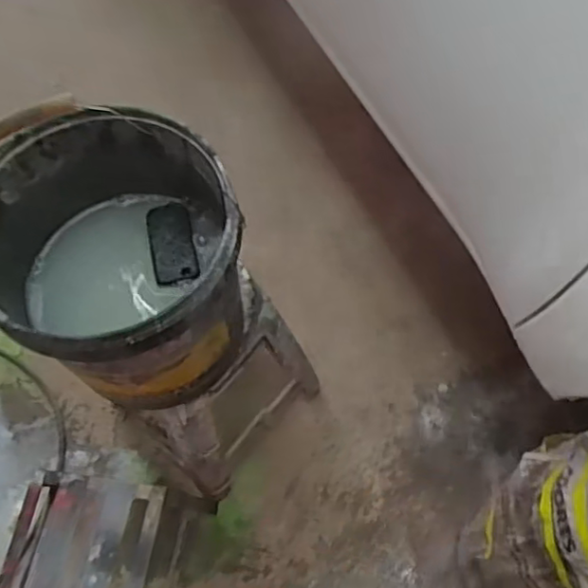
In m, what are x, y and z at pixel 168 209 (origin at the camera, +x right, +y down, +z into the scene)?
(-0.162, -0.109, 0.846)

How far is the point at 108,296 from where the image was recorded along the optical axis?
2.762ft

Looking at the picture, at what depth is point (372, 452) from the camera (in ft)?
4.54

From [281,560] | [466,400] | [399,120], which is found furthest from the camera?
[466,400]

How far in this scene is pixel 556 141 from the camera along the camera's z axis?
2.081 ft

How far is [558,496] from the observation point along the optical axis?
2.635 ft

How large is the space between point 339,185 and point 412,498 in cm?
78.4

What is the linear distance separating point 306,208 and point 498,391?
620mm

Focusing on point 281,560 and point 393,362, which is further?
point 393,362

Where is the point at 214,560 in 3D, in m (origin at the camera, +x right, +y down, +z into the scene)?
(-0.169, 0.568, 1.355)

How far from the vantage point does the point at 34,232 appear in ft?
2.71

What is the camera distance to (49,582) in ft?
3.42

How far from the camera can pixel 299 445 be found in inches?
54.39

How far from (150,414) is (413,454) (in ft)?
1.88

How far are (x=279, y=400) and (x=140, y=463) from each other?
1.087 feet

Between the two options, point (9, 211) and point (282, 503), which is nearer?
point (9, 211)

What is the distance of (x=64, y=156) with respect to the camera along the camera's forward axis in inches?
32.16

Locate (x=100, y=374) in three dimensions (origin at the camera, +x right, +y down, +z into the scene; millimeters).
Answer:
(-230, 96, 769)

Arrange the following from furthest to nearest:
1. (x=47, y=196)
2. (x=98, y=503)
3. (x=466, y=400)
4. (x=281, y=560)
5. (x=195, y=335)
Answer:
(x=466, y=400)
(x=281, y=560)
(x=98, y=503)
(x=47, y=196)
(x=195, y=335)

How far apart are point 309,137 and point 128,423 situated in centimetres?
90.0

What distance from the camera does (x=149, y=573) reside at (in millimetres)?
1094

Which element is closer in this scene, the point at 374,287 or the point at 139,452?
the point at 139,452

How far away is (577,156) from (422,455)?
0.90 metres
